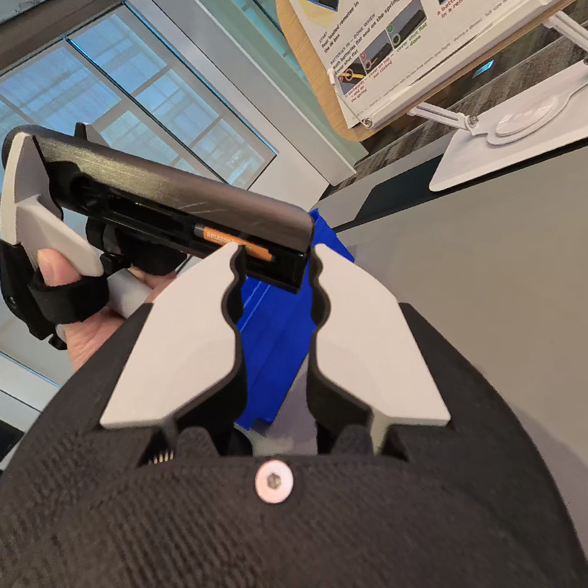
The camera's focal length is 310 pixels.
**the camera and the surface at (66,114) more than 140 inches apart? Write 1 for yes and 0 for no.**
0

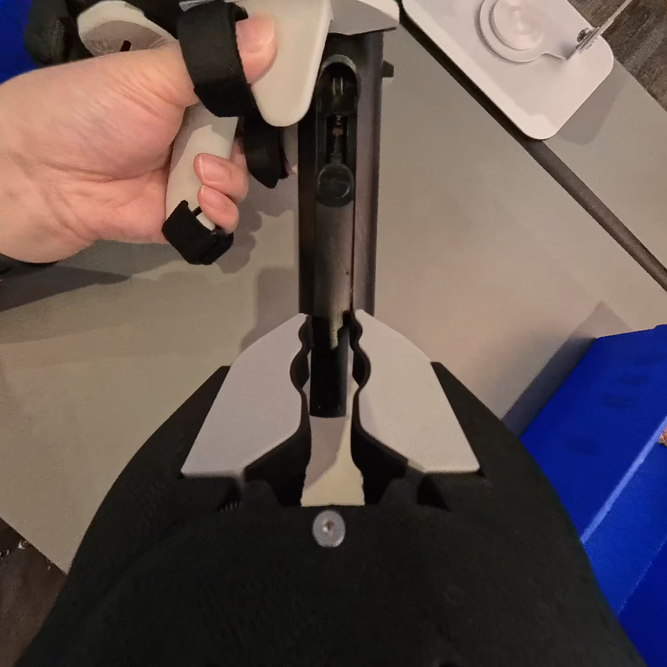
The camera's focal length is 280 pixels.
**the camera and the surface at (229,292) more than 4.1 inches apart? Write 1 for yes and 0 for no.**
1

